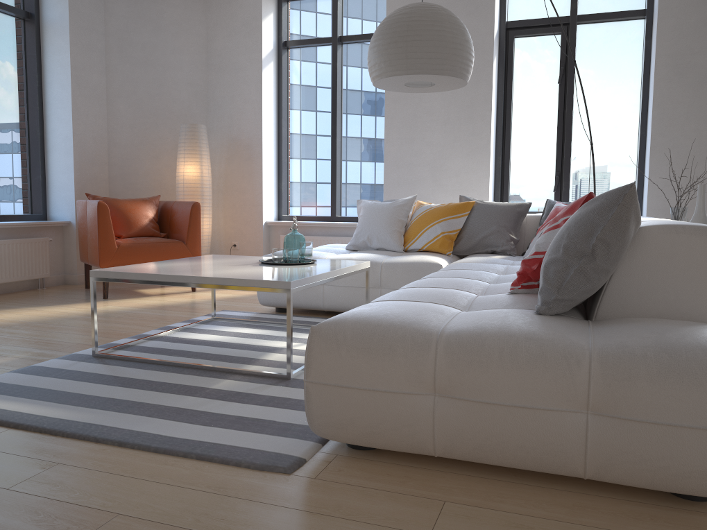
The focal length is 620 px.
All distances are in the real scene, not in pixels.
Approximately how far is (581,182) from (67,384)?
475 cm

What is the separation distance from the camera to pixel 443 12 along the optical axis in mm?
3261

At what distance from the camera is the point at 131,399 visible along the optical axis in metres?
2.39

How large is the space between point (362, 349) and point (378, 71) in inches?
78.9

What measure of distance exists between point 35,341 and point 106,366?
84cm

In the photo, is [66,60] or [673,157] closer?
[673,157]

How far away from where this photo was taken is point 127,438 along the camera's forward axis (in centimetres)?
200

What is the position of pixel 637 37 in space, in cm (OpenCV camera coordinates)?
(252, -203, 547)

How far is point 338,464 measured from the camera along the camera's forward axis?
72.8 inches

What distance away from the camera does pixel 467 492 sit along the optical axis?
1677 millimetres

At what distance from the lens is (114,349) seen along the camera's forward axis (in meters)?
3.18

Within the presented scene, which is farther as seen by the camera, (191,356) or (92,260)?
(92,260)

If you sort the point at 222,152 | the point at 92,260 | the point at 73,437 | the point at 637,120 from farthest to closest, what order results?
the point at 222,152 > the point at 637,120 > the point at 92,260 > the point at 73,437

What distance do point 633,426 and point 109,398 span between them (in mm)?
1870

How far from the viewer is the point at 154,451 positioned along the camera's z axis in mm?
1921

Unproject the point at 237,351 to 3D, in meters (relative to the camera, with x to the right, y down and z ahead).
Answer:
(-0.60, 0.45, 3.20)

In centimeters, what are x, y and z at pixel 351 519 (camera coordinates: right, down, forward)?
(-1, 63, 152)

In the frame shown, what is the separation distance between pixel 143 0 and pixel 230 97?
124 centimetres

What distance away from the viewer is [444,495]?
5.43 ft

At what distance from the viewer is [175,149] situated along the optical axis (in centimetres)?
638

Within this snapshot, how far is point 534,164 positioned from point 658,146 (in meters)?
1.12

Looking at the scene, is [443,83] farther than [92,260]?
No

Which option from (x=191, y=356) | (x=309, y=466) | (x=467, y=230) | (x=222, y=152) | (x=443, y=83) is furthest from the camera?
(x=222, y=152)
